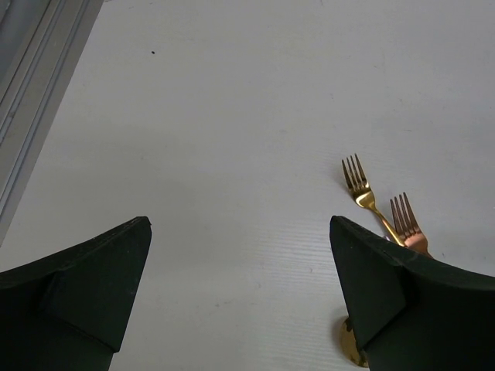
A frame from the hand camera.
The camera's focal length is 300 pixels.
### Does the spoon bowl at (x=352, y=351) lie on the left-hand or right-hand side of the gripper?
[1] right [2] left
[1] right

